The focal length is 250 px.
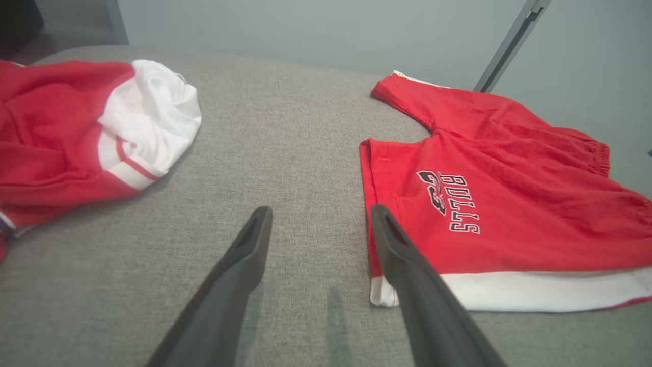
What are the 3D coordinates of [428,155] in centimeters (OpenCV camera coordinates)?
(9.5, -3.7, 23.1)

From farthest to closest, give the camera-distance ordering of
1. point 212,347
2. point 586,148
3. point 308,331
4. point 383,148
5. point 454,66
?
point 454,66 → point 586,148 → point 383,148 → point 308,331 → point 212,347

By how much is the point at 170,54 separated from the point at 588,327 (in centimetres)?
50.9

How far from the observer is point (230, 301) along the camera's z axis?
0.07 meters

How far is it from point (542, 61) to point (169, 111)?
98.6 cm

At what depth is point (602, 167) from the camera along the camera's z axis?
0.898 feet

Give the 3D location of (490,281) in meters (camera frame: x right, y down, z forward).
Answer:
(0.114, 0.060, 0.170)

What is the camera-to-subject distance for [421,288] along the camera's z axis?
0.07m

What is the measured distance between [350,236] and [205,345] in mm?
127

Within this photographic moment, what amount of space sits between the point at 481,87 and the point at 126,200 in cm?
92.3

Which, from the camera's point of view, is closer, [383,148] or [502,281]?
[502,281]

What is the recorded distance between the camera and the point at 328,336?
13.7 centimetres

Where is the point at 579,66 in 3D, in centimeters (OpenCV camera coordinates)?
(77.9, -39.4, 71.6)

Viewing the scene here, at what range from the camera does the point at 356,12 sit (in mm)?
588

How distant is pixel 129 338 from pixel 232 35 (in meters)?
0.68

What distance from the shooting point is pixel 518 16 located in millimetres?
617

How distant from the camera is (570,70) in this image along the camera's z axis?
2.393 ft

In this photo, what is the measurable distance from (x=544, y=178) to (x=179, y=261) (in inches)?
12.83

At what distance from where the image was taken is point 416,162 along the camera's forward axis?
0.22 m

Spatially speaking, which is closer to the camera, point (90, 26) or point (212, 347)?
point (212, 347)

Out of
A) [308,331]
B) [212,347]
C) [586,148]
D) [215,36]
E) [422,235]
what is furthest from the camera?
[215,36]

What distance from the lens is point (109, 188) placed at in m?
0.14
